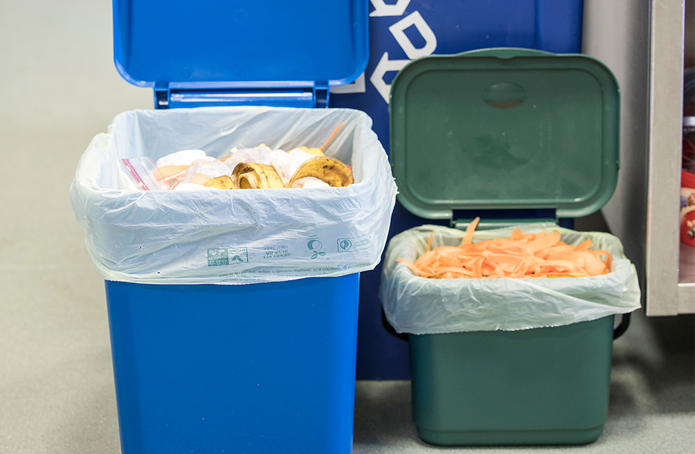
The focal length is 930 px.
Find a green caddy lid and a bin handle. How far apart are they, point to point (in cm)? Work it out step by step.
Green caddy lid: at (503, 134), depth ≈ 113.6 cm
Bin handle: at (404, 336), depth ≈ 110.7 cm
Gap across the image ≈ 27.5 cm
Depth gap = 113.6 − 110.7 = 2.9 cm
Total distance = √(gap across the image² + depth gap²) = √(27.5² + 2.9²) = 27.7 cm
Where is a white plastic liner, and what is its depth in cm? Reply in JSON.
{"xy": [234, 213], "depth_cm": 82.0}
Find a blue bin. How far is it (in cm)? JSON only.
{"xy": [235, 365], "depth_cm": 87.0}
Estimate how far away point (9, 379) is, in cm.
123.4
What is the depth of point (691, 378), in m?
1.195
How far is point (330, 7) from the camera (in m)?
1.100
